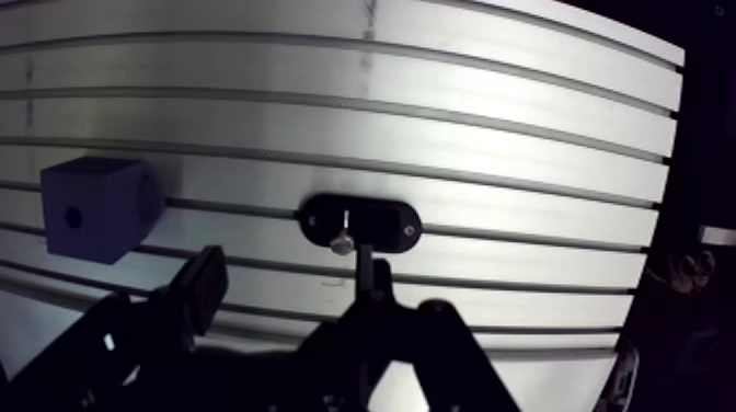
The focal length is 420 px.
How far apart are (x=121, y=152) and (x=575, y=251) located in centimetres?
45.0

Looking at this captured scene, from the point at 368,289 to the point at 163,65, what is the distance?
0.985 ft

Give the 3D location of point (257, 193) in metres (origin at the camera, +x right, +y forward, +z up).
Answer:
(-0.092, 0.357, 0.021)

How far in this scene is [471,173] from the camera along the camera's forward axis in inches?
14.27

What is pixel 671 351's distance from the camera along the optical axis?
5.348ft

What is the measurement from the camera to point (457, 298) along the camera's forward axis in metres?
0.392

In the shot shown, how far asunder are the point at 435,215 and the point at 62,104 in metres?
0.377

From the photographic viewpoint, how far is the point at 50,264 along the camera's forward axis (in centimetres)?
37.2

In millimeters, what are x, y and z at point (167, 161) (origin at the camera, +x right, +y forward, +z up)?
(-177, 346, 50)

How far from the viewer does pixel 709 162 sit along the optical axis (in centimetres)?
126.4

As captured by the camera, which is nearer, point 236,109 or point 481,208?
point 236,109

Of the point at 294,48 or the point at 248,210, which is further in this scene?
the point at 248,210

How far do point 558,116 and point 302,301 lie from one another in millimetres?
292

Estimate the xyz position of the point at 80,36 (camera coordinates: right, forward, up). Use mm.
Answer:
(-272, 308, 173)

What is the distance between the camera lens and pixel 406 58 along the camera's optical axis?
328 mm

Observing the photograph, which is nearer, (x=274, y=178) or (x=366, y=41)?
(x=366, y=41)

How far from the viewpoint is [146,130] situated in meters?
0.337

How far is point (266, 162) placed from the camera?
1.148 feet

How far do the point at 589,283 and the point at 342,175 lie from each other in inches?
10.97

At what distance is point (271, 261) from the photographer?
380mm

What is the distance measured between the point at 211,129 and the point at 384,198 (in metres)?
0.161
